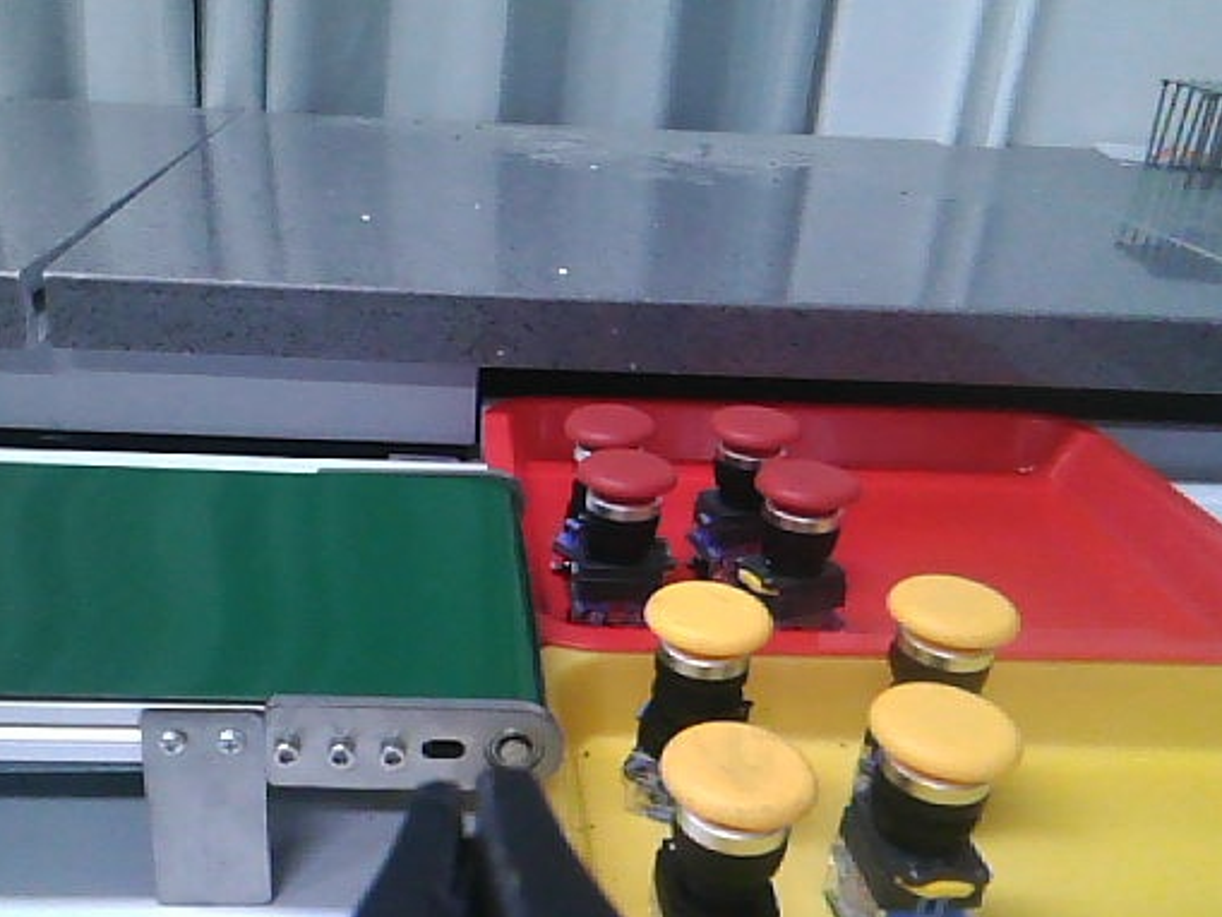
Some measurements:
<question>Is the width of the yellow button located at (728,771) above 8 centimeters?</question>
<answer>no</answer>
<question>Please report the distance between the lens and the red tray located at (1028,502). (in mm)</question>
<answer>614 millimeters</answer>
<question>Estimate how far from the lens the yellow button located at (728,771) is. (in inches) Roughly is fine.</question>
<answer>11 inches</answer>
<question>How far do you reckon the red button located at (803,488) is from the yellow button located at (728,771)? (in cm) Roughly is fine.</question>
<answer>18 centimeters</answer>
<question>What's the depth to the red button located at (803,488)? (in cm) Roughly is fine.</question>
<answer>44 centimeters</answer>
